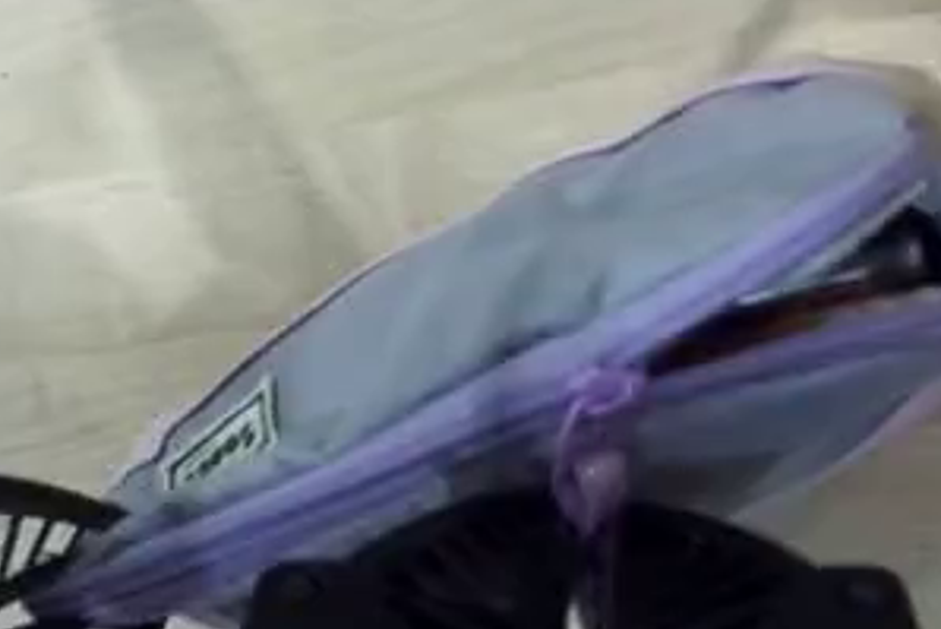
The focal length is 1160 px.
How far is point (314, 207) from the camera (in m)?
0.30
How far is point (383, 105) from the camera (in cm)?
29.0
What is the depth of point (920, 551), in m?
0.28
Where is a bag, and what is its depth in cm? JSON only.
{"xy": [705, 305], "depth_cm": 19.7}
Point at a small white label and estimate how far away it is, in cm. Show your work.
Location: (235, 437)
Edges: (181, 486), (274, 406)
Size in pixels = √((274 - 181)² + (486 - 406)²) = 123 px
Real size ≈ 2.6 cm
Depth = focal length × real size / size in pixels = 1160 × 2.6 / 123 = 24.5 cm
